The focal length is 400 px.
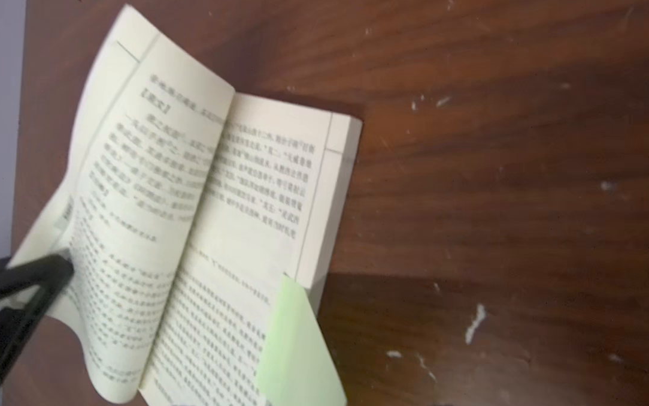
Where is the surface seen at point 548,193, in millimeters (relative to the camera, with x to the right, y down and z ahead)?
(65, -3, 125)

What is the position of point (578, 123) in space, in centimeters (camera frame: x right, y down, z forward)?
(7.2, -2.2, 12.1)

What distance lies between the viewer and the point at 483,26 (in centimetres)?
13.9

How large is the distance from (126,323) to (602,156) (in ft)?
0.727

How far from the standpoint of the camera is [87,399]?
325 mm

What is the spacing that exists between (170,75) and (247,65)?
0.179 feet

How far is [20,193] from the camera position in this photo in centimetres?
51.3

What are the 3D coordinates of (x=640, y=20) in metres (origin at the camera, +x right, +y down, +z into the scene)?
(0.084, -0.046, 0.114)

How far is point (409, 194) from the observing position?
5.99 inches

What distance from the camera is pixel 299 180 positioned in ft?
0.588

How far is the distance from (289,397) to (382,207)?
3.38 inches

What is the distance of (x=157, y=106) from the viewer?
0.562 ft

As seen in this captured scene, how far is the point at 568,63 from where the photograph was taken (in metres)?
0.123

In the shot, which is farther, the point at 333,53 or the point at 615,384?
the point at 333,53

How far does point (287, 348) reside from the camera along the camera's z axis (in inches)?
6.98

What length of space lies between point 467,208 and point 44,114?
1.712ft

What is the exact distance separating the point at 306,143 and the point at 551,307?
0.105 metres

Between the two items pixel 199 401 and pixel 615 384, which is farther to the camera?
pixel 199 401

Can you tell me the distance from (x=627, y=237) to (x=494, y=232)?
32 millimetres

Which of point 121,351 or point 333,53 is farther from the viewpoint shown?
point 121,351

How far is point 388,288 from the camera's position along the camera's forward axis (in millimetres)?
155

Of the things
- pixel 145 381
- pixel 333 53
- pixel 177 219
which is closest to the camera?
pixel 333 53

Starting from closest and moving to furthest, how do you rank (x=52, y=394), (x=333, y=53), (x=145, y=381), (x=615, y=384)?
(x=615, y=384)
(x=333, y=53)
(x=145, y=381)
(x=52, y=394)
